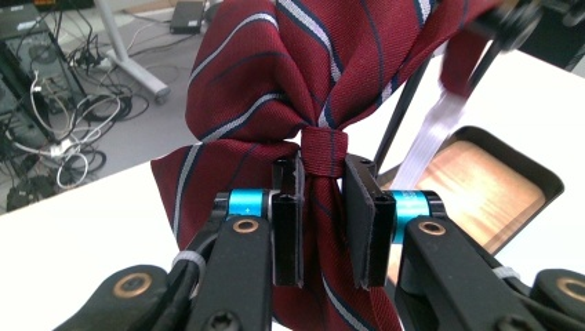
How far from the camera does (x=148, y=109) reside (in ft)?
4.402

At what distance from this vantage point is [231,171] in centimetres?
10.9

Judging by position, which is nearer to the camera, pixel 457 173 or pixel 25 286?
pixel 25 286

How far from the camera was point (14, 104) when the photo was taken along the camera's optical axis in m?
1.013

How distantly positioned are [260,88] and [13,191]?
1.279 meters

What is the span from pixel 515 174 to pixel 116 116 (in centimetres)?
141.9

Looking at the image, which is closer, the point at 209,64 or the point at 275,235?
the point at 275,235

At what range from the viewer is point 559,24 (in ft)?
5.107

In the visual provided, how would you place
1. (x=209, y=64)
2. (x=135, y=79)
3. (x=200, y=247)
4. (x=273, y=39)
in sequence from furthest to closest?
(x=135, y=79) > (x=209, y=64) > (x=273, y=39) > (x=200, y=247)

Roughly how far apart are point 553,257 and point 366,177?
257 millimetres

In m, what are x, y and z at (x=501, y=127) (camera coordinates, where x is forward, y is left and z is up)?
(0.354, -0.249, 0.045)

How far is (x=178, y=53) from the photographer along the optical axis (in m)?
1.687

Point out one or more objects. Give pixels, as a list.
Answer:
- bow tie (276,83)
- white strap (431,135)

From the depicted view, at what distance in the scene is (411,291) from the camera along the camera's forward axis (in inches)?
2.78

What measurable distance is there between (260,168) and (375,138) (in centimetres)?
25.3

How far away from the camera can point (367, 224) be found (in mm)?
75

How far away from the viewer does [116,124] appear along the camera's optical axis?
4.142 feet

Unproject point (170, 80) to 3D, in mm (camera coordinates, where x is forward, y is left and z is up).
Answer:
(1497, 614, 425)
